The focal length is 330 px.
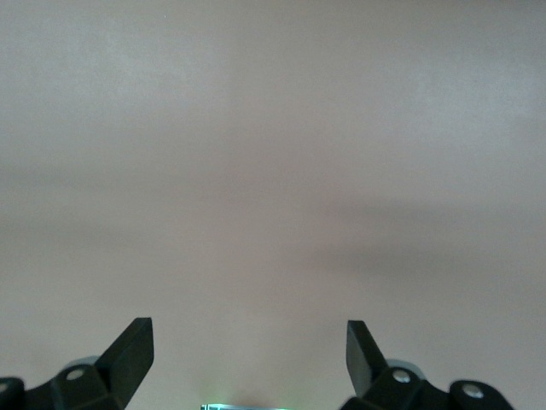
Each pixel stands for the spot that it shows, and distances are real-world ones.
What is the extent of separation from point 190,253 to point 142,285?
4.41 inches

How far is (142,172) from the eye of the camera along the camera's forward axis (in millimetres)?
552

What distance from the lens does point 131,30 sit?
0.495 m

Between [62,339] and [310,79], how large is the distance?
2.173ft

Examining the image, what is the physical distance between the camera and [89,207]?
22.25 inches

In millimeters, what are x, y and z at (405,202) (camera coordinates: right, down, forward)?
(227, -6, 574)

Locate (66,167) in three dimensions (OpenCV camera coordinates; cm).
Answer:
(-34.8, -6.4, 54.7)

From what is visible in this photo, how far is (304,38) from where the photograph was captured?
1.653 ft

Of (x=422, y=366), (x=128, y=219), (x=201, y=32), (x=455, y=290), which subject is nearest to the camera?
(x=201, y=32)

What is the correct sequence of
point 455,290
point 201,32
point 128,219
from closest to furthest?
point 201,32, point 128,219, point 455,290

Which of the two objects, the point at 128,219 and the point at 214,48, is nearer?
the point at 214,48

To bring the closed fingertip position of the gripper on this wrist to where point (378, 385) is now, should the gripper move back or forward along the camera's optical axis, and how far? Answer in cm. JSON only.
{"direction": "back", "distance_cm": 6.1}

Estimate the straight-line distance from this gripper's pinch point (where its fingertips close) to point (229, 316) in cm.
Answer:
49.0

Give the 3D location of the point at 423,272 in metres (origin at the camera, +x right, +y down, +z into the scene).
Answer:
(0.274, 0.123, 0.607)

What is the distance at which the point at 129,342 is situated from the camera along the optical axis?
127 millimetres

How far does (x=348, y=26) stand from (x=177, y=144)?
0.326 meters

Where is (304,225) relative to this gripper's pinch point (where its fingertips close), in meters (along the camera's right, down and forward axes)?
(0.063, -0.025, 0.418)

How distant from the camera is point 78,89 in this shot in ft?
1.692

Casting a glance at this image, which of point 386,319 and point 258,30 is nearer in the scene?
point 258,30

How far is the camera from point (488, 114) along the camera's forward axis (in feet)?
1.759

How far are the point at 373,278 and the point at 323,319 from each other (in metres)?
0.124

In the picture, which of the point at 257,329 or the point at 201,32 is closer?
the point at 201,32

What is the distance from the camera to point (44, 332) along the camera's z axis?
0.627m

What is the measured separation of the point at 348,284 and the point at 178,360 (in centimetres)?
36.5

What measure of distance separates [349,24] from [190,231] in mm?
421

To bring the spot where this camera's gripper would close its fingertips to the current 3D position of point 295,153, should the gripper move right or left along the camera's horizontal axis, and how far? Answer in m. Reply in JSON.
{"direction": "right", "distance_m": 0.045}

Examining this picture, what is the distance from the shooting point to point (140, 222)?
574 mm
